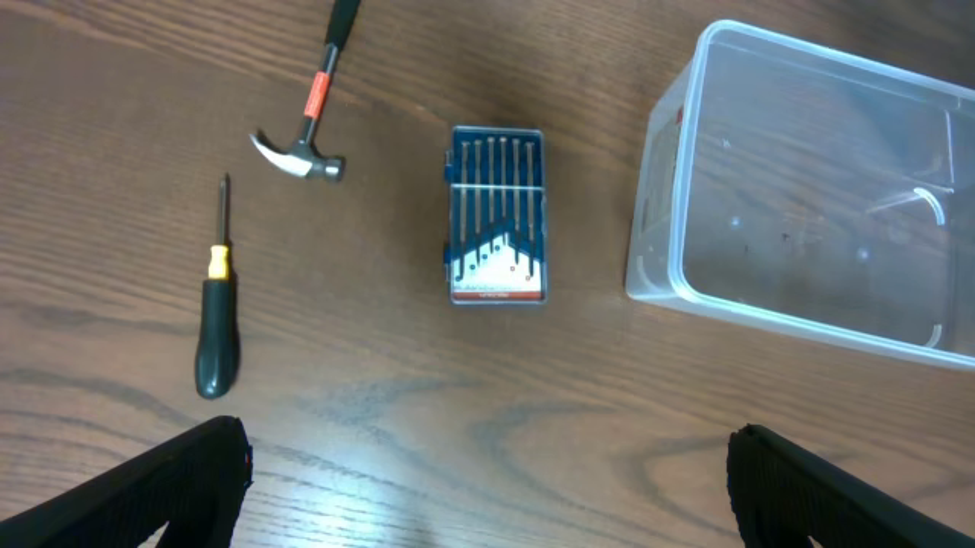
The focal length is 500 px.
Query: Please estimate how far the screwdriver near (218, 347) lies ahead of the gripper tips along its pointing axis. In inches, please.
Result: Around 7.5 in.
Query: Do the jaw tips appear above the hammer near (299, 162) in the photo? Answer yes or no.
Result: No.
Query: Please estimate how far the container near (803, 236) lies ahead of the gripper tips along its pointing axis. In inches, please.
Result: Around 12.1 in.
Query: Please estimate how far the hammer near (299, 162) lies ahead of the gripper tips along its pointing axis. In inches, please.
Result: Around 10.9 in.
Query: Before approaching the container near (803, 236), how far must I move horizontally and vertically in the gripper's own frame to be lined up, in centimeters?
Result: Right 25.8 cm, then down 7.8 cm.
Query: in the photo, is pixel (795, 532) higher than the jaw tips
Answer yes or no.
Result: No.
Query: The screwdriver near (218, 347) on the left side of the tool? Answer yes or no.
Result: Yes.
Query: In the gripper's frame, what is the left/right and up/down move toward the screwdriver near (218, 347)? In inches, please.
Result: Left 6.9 in, then down 4.3 in.
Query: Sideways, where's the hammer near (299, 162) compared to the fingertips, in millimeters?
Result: Left 135 mm.
